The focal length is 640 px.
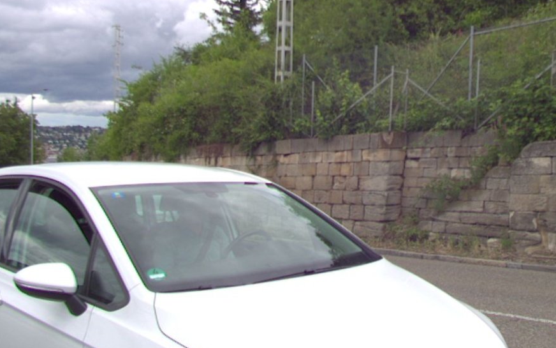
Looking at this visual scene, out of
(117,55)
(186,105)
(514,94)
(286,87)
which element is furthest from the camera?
(117,55)

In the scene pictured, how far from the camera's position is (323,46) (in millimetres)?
19016

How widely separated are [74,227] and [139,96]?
21.8 metres

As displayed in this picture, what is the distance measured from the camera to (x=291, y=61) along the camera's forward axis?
1680cm

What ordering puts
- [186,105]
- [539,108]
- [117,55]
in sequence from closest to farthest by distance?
[539,108] → [186,105] → [117,55]

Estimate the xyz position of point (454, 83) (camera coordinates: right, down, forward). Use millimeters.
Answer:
(4138, -2050, 14509)

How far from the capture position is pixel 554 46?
12.5 m

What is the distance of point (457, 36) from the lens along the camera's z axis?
18.3 m

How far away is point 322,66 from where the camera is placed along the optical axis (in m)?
16.4

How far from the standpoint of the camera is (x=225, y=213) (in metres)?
4.41

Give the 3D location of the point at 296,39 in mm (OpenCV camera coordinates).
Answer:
(658, -4258, 20716)

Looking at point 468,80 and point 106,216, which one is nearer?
point 106,216

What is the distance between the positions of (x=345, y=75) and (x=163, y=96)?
10.5 metres

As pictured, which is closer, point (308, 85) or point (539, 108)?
point (539, 108)

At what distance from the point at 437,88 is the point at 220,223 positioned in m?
11.7

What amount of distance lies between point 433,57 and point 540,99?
5564 mm

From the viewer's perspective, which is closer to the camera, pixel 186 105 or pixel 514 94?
pixel 514 94

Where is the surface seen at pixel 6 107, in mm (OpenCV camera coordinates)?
(-31369, -7513, 77097)

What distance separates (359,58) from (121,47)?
2093 cm

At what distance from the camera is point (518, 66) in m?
11.7

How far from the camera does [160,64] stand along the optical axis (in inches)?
1067

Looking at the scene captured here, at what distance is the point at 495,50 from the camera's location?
14.4 metres

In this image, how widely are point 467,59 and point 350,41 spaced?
3416 millimetres
